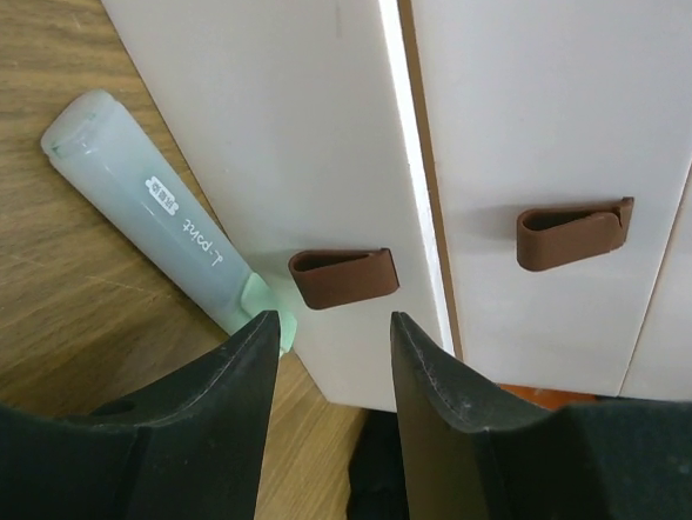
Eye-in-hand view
Please report the distance between the lens and the pale-green highlighter at (x=150, y=211). I need it in mm. Roughly is fine. 124
Camera distance of the spot at (x=139, y=50)? I need it in mm. Roughly is fine. 129
How far off is the spot at (x=604, y=325) from whoever took this picture? I need it in mm. Roughly is fine. 191
Roughly how far is the pale-green highlighter at (x=150, y=211) from the spot at (x=139, y=50) in the actual scene? I need it in mm. Roughly is fine. 46
Between the spot at (x=451, y=445) and the spot at (x=604, y=325), how far is it? I need it in mm. Roughly is fine. 168
